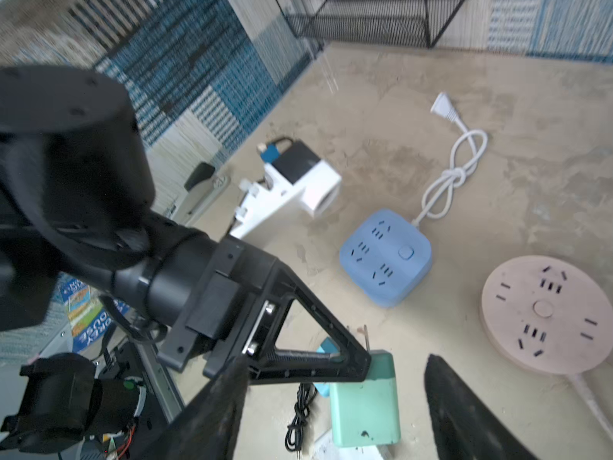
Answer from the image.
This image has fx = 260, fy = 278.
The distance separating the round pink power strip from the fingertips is 24.3 cm.
